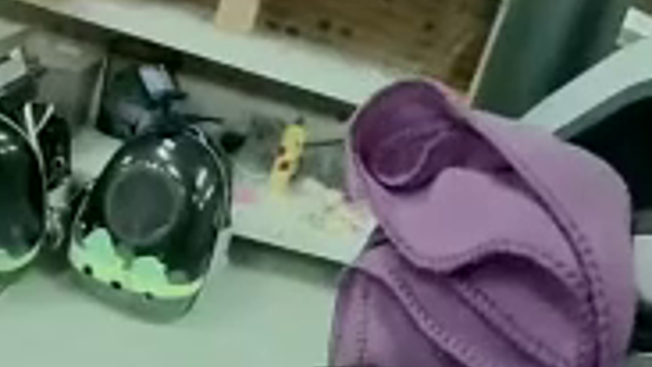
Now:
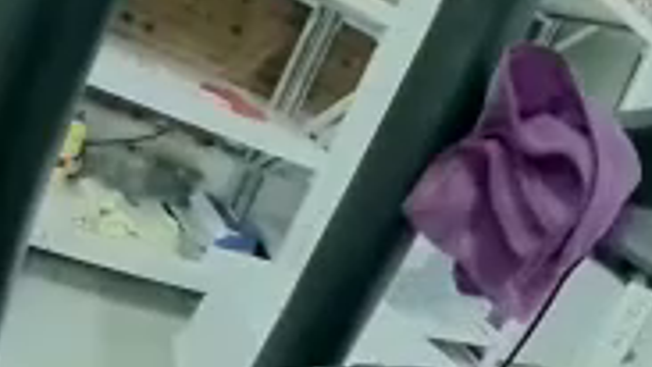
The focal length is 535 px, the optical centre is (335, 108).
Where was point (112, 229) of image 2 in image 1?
[337, 224]
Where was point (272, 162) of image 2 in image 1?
hidden
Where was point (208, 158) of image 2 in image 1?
hidden
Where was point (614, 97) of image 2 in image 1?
out of view
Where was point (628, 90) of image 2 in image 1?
out of view
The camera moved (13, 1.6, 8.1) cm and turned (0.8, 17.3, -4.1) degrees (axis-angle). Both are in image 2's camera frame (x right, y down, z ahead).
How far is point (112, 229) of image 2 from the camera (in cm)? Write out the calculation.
Match in image 1: (337, 224)
Lens distortion: too large to triangulate
Depth ≈ 134.1 cm
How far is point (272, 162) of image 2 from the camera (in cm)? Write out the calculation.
Match in image 1: hidden, so can't triangulate
Depth ≈ 202.4 cm
